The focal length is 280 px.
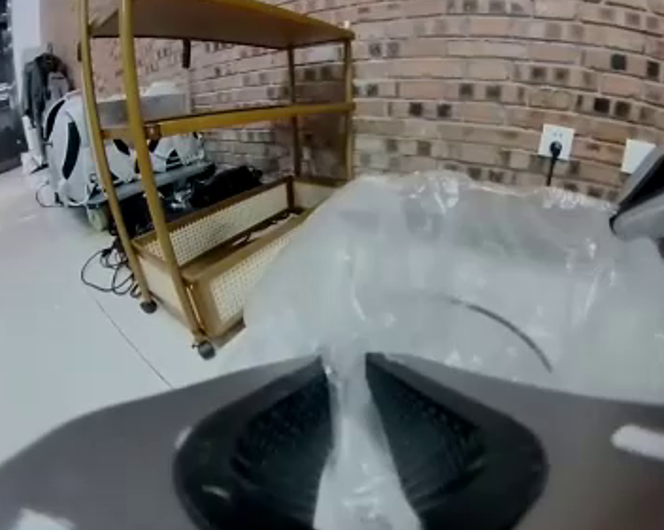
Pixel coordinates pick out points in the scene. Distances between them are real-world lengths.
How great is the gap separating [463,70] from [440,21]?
157 mm

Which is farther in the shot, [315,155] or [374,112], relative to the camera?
[315,155]

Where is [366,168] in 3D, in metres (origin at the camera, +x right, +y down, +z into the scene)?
(0.121, -0.331, 0.937)

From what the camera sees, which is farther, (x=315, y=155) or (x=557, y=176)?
(x=315, y=155)

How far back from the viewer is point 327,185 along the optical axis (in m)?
0.987

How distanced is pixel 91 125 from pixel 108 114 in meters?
0.654

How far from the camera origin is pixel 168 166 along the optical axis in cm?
121.4

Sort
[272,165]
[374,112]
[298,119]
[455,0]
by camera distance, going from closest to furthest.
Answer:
[455,0]
[374,112]
[298,119]
[272,165]

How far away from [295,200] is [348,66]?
53.8 cm

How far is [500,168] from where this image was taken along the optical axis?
2.333 ft

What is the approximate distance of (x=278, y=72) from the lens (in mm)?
919

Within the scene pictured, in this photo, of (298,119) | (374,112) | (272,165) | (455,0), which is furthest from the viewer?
(272,165)

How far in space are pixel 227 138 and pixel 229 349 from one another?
1035 mm

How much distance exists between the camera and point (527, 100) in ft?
1.907

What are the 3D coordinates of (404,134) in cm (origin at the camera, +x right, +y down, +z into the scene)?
(22.8, -40.3, 80.8)

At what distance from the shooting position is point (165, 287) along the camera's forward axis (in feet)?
1.912

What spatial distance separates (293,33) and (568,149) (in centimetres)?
80.7

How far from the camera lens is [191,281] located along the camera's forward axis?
0.486m

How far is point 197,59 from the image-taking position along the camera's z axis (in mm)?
1087

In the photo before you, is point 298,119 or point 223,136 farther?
point 223,136

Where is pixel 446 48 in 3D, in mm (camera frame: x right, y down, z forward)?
(318, -594, 613)

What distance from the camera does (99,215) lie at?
993 mm

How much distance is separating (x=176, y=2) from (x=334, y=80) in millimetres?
622
